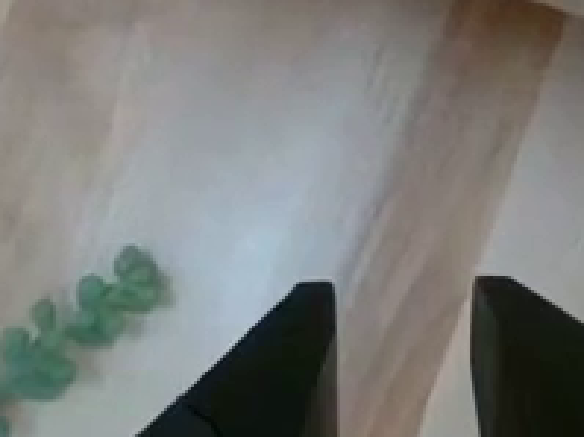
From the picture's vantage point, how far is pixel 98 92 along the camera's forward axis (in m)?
0.236

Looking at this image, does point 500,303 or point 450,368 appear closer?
point 500,303

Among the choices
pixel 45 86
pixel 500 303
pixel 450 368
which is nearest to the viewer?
pixel 500 303

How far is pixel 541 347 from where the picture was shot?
8.5 centimetres

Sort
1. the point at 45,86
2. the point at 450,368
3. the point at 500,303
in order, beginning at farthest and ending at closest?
the point at 45,86
the point at 450,368
the point at 500,303

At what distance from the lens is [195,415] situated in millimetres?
73

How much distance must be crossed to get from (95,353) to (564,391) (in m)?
0.166

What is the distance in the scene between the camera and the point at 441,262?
0.722 feet

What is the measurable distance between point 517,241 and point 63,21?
125 millimetres

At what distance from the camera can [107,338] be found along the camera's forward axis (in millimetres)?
224

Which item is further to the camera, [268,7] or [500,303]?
[268,7]

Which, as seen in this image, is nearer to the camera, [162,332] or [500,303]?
[500,303]

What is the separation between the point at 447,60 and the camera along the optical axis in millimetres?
226

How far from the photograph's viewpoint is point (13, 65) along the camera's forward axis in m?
0.239

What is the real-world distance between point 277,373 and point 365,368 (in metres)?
0.141

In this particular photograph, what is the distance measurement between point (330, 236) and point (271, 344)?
13.8 centimetres

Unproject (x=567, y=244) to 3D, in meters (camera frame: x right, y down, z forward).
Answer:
(0.063, 0.006, 0.217)

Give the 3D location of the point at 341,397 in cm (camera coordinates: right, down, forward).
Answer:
(1.1, 4.0, 21.9)

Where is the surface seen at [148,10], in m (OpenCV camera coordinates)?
(-0.036, -0.052, 0.237)

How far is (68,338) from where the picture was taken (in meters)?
0.224

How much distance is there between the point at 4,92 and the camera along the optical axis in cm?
23.9

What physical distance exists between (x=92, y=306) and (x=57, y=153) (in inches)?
1.57
